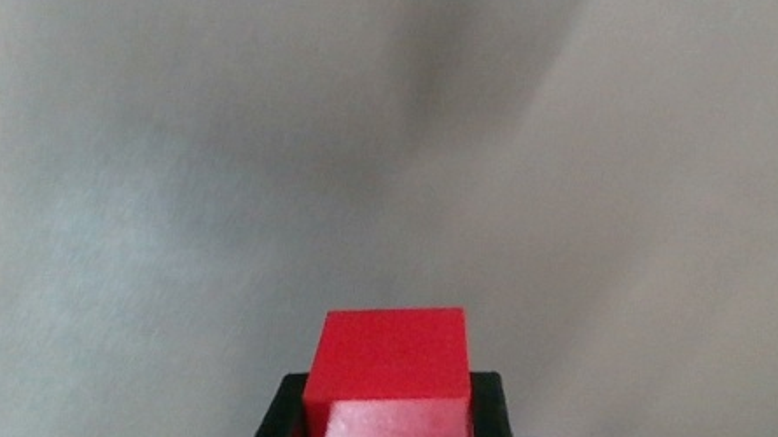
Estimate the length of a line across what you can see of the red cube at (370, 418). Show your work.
Physical size ≈ 3.3 cm
Endpoints: (309, 420), (469, 415)
Size in pixels = sqrt((469 - 309)^2 + (420 - 415)^2) = 160 px
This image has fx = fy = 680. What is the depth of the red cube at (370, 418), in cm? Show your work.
Distance from the camera = focal length * physical size / size in pixels = 680 * 3.3 / 160 = 14.0 cm
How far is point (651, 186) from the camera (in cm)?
25.3
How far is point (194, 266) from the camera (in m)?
0.238
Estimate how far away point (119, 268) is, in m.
0.233
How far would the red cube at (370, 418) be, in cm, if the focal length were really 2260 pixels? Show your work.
Distance from the camera = focal length * physical size / size in pixels = 2260 * 3.3 / 160 = 46.6 cm
